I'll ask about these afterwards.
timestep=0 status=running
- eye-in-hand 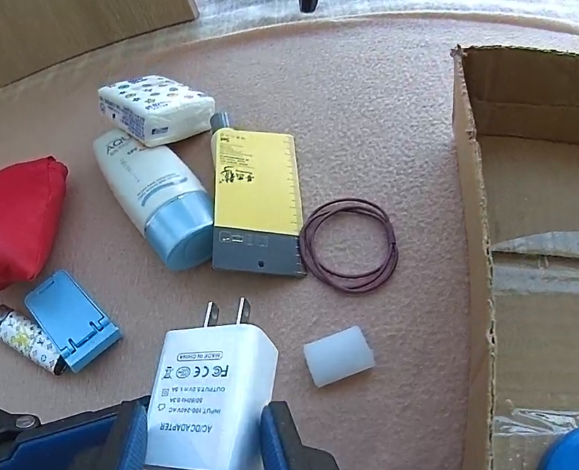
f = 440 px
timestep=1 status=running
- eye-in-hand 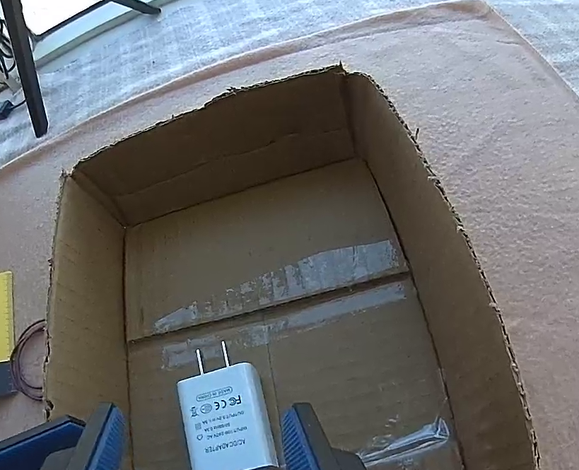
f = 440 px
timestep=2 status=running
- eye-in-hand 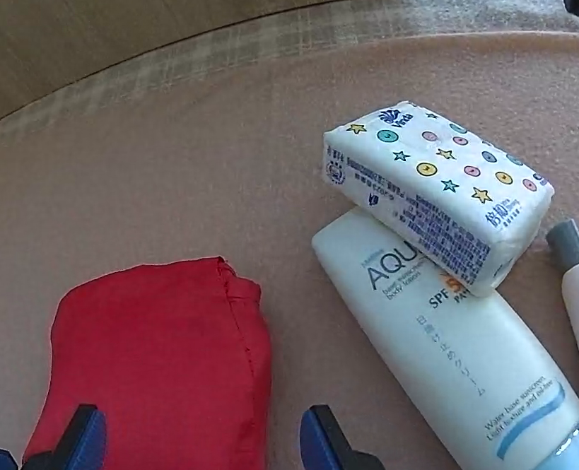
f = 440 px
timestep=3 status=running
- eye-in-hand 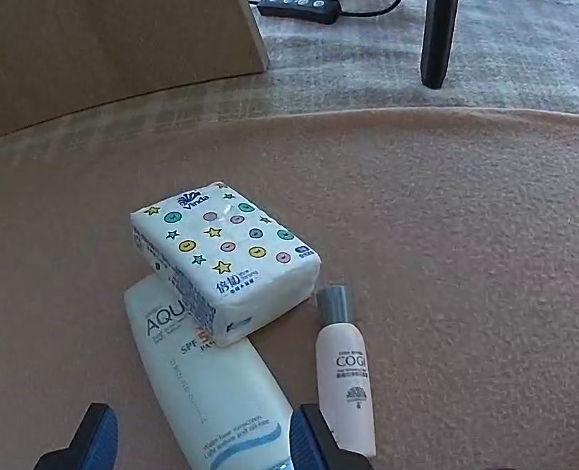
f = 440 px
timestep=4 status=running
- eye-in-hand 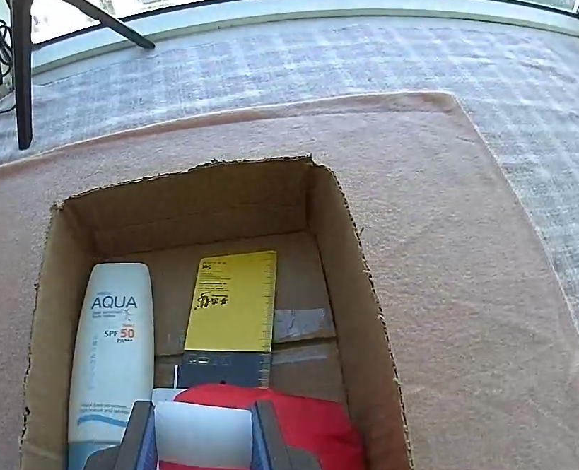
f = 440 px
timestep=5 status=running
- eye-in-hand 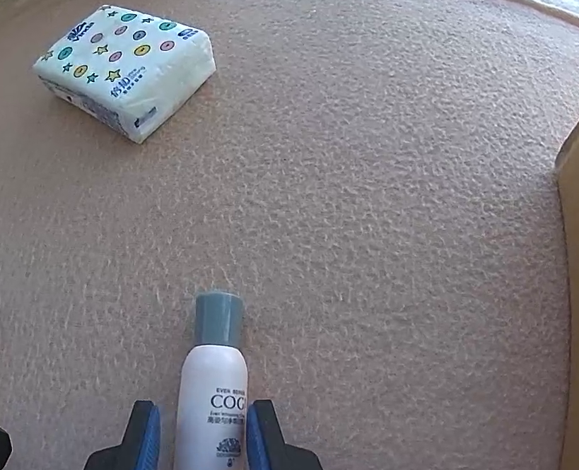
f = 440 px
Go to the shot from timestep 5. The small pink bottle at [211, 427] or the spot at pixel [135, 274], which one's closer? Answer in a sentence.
The closer one is the small pink bottle at [211, 427].

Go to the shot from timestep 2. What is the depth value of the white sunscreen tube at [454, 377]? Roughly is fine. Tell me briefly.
Roughly 5 inches.

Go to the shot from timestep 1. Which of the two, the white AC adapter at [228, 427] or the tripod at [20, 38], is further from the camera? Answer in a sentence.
The tripod is farther.

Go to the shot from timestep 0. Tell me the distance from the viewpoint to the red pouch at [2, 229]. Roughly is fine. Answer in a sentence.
I'd estimate 9 inches.

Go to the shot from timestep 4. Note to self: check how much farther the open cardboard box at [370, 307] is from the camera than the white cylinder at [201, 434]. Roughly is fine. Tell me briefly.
4 inches, approximately.

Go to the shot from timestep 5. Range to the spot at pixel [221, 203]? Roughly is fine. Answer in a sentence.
Its depth is about 6 inches.

